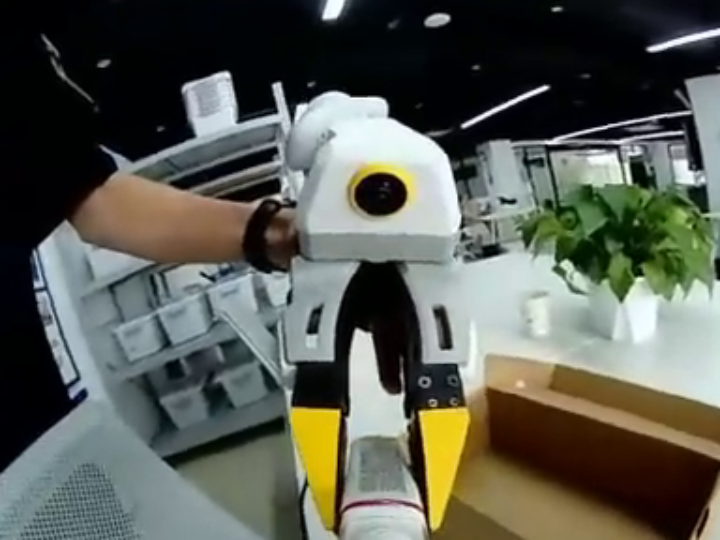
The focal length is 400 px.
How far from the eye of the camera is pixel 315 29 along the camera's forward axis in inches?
116.12

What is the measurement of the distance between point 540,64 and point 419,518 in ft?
16.977

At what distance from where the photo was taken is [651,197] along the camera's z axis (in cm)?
55.2

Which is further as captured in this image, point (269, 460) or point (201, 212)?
point (269, 460)

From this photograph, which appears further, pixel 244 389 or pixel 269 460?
pixel 244 389

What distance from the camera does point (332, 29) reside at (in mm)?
3007

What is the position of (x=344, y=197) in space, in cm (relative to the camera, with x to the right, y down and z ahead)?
(-0.7, -3.3, 17.6)

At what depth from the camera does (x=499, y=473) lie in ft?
1.249

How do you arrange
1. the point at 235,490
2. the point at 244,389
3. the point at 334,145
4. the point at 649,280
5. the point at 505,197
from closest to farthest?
the point at 334,145 < the point at 649,280 < the point at 235,490 < the point at 244,389 < the point at 505,197

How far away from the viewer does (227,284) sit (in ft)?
7.611

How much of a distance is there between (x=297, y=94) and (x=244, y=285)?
2620mm

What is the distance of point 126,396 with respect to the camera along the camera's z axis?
79.99 inches

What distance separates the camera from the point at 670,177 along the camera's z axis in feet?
14.628

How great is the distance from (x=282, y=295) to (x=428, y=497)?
7.465ft

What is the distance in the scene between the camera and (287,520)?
1.399 meters

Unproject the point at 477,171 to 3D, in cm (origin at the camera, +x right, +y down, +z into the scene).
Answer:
(170.8, -154.3, 568.3)

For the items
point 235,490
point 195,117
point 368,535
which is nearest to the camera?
point 368,535

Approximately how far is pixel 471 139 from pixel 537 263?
4.665m

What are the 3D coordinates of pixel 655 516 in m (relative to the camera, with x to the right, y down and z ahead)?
(0.276, 0.209, 0.235)

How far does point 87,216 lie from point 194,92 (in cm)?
218.5

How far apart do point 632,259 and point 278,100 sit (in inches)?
78.09

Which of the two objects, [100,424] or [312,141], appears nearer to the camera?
[312,141]

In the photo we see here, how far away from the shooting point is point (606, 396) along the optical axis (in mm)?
425
